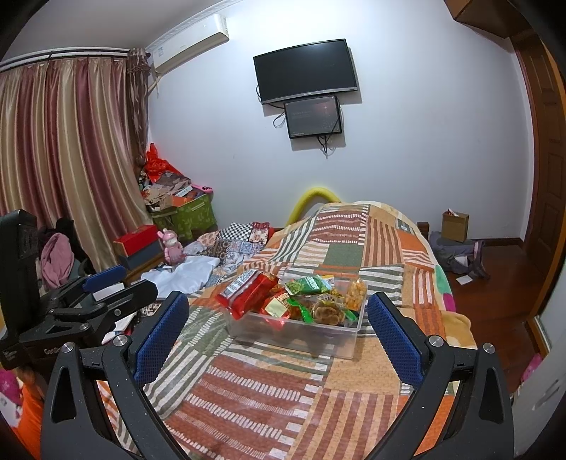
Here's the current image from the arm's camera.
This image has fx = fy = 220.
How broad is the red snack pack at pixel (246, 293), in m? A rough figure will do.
roughly 0.10 m
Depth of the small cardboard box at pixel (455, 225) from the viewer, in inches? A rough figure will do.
roughly 44 in
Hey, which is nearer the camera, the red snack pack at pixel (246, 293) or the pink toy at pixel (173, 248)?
the red snack pack
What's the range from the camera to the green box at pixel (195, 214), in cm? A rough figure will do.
roughly 179 cm
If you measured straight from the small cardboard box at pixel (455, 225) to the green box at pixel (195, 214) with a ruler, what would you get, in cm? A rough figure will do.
roughly 203 cm
